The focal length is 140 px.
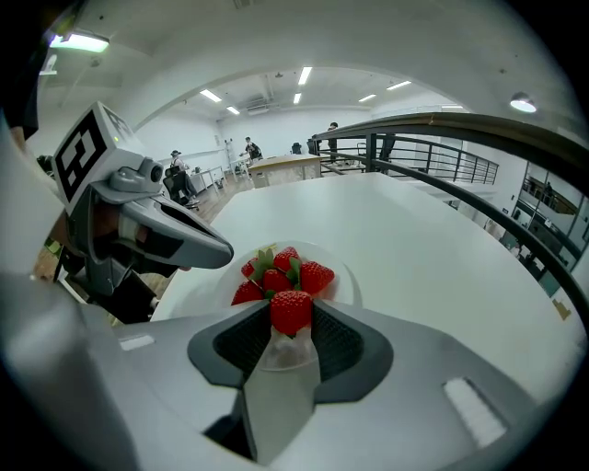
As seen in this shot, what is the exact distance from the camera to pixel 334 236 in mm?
223

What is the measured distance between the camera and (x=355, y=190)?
1.209ft

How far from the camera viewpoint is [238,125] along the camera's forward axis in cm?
502.4

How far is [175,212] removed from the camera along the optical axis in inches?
5.02

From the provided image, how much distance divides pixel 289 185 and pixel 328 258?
1.319 feet

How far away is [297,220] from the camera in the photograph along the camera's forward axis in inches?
11.14

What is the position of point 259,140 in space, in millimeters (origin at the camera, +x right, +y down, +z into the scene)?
(-1482, -4175, 5470)

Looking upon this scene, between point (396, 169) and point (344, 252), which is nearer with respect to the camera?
point (344, 252)

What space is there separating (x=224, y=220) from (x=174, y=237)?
27.2 cm

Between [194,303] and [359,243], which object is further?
[359,243]

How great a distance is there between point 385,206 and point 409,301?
22.8 centimetres

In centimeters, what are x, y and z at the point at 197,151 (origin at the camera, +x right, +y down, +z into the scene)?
(-355.6, -303.1, 409.6)

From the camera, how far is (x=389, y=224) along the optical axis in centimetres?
22.5

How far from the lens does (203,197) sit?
12.989 ft

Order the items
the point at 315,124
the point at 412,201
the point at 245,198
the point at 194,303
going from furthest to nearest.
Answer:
the point at 315,124
the point at 245,198
the point at 412,201
the point at 194,303

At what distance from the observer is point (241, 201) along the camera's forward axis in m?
0.44

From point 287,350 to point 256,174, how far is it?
1632mm
